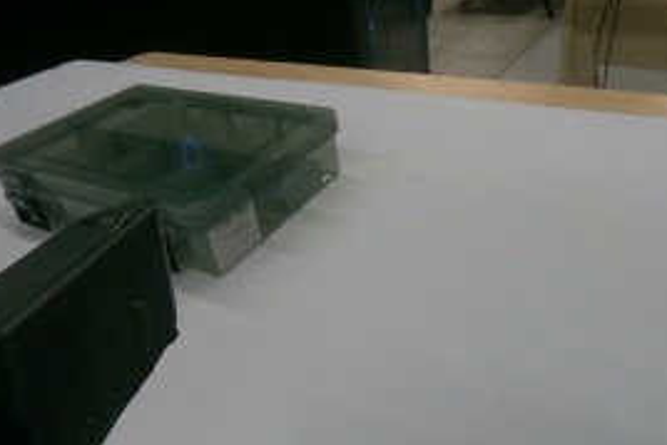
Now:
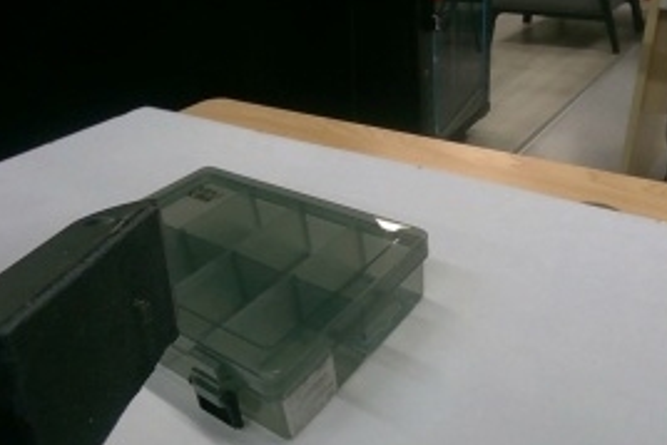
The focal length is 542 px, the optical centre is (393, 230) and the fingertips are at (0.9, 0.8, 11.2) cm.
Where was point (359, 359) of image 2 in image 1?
[281, 219]
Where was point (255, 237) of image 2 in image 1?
[182, 130]
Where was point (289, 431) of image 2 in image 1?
[219, 268]
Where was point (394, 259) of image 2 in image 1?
[306, 134]
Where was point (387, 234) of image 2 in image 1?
[299, 116]
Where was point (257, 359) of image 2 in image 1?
[182, 197]
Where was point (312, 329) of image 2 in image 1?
[229, 177]
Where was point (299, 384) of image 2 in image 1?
[222, 220]
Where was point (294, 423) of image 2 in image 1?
[223, 261]
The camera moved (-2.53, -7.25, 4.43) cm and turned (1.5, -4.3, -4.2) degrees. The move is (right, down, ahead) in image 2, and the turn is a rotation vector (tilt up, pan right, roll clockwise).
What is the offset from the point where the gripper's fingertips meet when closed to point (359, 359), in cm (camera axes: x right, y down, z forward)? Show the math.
In image 1: (281, 219)
Lens distortion: small
With the camera's turn undone = (281, 219) rotated by (-1.5, 4.3, 4.2) degrees = (323, 227)
Shift in y = 227 - 359 = -132 px
Pixels from centre = 227 - 230 = -3 px
Depth = (focal length · move down - pixels from centre · move ahead) / shift = (542 · (-7.25) - (-3) · 4.43) / (-132) = (-3929.5 - (-13.29)) / (-132) = -3916.21 / (-132) = 29.7 cm
Right of the camera = (x - centre x) · depth / focal length = (359 - 393) · 29.7 / 542 = -1.9 cm
Down from the camera = (y - centre y) · depth / focal length = (359 - 230) · 29.7 / 542 = 7.1 cm
From the fingertips = (right, down, depth) - fingertips = (-1.9, 7.1, 29.7) - (0.9, 0.8, 11.2) = (-2.8, 6.3, 18.5) cm
Between the fingers? no
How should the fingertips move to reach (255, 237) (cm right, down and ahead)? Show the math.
In image 1: (182, 130)
Lens distortion: small
With the camera's turn undone = (182, 130) rotated by (-1.5, 4.3, 4.2) degrees = (235, 134)
Shift in y = 134 - 237 = -103 px
Pixels from centre = 134 - 230 = -96 px
Depth = (focal length · move down - pixels from centre · move ahead) / shift = (542 · (-7.25) - (-96) · 4.43) / (-103) = (-3929.5 - (-425.28)) / (-103) = -3504.22 / (-103) = 34.0 cm
Right of the camera = (x - centre x) · depth / focal length = (255 - 393) · 34.0 / 542 = -8.7 cm
Down from the camera = (y - centre y) · depth / focal length = (237 - 230) · 34.0 / 542 = 0.4 cm
From the fingertips = (right, down, depth) - fingertips = (-8.7, 0.4, 34.0) - (0.9, 0.8, 11.2) = (-9.6, -0.4, 22.8) cm
Between the fingers? no
